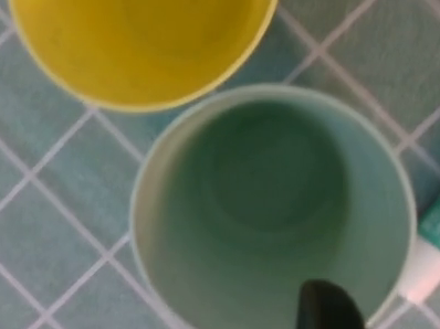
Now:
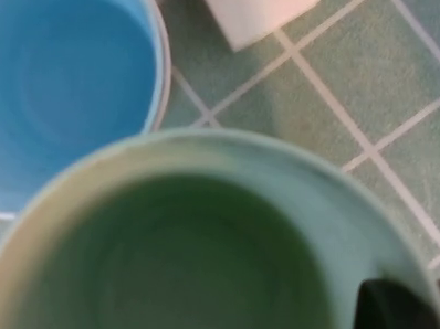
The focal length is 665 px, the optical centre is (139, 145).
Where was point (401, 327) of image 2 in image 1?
on the gripper
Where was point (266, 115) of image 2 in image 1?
out of view
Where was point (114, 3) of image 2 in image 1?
out of view
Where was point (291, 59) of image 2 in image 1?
out of view
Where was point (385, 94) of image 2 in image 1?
out of view
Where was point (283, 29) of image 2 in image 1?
out of view
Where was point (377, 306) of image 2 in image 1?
on the gripper
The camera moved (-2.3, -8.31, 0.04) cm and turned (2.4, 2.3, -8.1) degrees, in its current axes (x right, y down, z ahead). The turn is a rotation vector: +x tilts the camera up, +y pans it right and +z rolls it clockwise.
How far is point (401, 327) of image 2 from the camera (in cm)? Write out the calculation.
In image 1: it moves with the camera, so can't triangulate
Depth ≈ 9.3 cm
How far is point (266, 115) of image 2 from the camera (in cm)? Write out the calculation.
In image 1: out of view, so can't triangulate
Depth ≈ 26.1 cm
